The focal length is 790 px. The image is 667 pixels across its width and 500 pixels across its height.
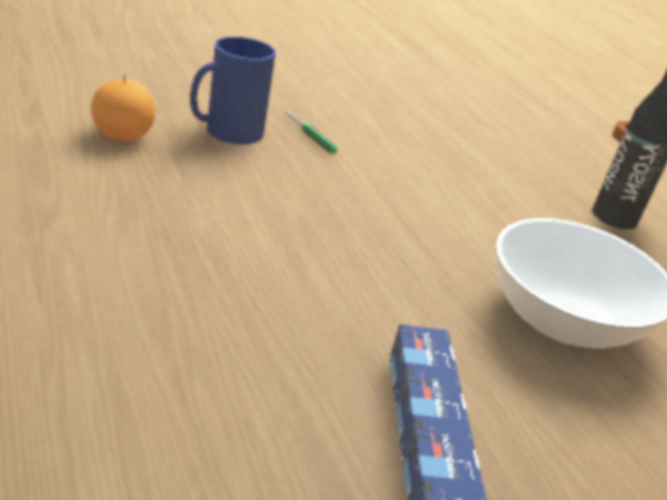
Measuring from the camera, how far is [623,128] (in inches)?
48.48

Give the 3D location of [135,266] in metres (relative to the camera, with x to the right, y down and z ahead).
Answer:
(-0.186, 0.016, 0.743)

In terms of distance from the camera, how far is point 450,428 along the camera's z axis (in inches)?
22.97

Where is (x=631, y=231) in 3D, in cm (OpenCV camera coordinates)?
(37.0, -2.2, 99.0)

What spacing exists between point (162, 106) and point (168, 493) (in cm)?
62.8

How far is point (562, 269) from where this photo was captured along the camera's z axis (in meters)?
0.846

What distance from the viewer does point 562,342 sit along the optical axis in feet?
2.475

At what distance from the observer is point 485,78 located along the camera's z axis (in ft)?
4.476

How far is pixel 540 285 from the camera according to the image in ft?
2.738

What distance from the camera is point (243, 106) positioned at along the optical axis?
0.962m

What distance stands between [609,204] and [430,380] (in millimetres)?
473

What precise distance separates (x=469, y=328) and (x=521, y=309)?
5.2cm

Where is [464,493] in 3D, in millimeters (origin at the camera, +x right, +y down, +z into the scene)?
(89, 166, 533)

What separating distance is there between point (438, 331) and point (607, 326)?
152 mm

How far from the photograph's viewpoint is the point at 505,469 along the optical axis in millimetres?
613

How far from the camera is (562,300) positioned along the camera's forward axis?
32.37 inches
